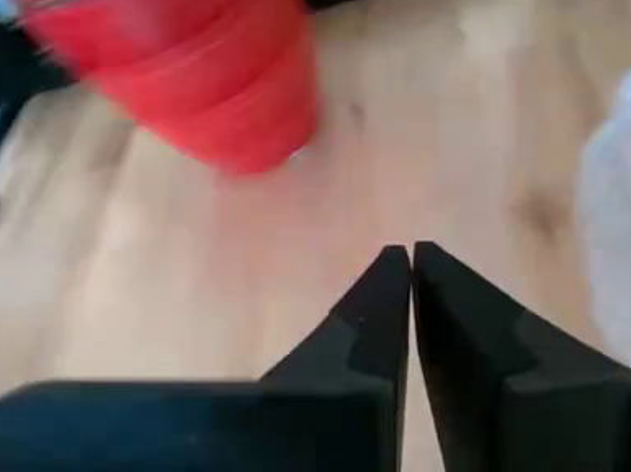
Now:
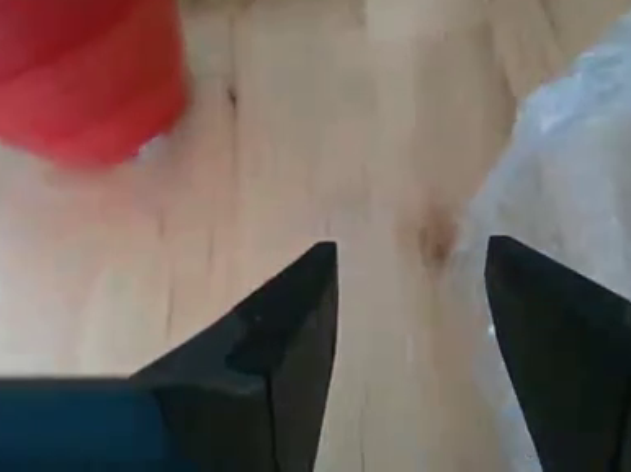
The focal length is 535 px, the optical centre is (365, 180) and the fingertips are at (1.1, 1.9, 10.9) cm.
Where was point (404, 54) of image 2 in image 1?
[499, 66]
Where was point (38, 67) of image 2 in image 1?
[224, 100]
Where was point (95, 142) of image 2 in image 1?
[258, 155]
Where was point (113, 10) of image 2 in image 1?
[278, 51]
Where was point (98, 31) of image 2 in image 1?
[267, 68]
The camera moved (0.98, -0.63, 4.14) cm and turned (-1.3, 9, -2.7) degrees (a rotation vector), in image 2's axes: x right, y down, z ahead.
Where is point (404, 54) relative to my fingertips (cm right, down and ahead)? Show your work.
In image 1: (499, 66)
Lens distortion: small, but there's too little parallax to triangulate reliably
Estimated depth ≈ 20.2 cm
Right of the camera = (x - centre x) · depth / focal length = (404 - 365) · 20.2 / 535 = 1.5 cm
Down from the camera = (y - centre y) · depth / focal length = (54 - 180) · 20.2 / 535 = -4.8 cm
From the fingertips = (right, down, depth) - fingertips = (1.5, -4.8, 20.2) - (1.1, 1.9, 10.9) = (0.4, -6.7, 9.3) cm
If I closed now, would that point be between the fingertips? no
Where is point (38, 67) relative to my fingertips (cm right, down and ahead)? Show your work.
In image 1: (224, 100)
Lens distortion: small
Without the rotation = (224, 100) rotated by (1.3, -9, 2.7) degrees = (133, 74)
Disparity in x = 133 - 38 = 95 px
Pixels from centre = 133 - 365 = -232 px
Depth = (focal length · move right - pixels from centre · move ahead) / disparity = (535 · 0.98 - (-232) · 4.14) / 95 = (524.3 - (-960.48)) / 95 = 1484.78 / 95 = 15.6 cm
Right of the camera ≈ -9.7 cm
Down from the camera ≈ -3.3 cm
From the fingertips = (right, down, depth) - fingertips = (-9.7, -3.3, 15.6) - (1.1, 1.9, 10.9) = (-10.8, -5.2, 4.7) cm
If I closed now, would that point be between the fingertips? no
